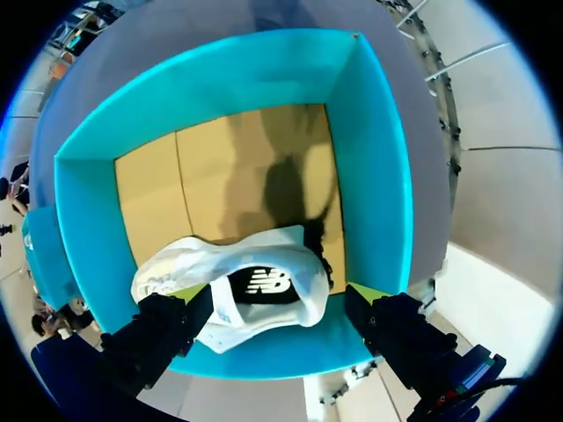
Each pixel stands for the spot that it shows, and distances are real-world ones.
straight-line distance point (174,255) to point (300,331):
18.2cm
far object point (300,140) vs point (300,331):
point (300,140)
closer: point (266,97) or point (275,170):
point (266,97)
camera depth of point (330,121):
21.5cm
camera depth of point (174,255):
20.4cm
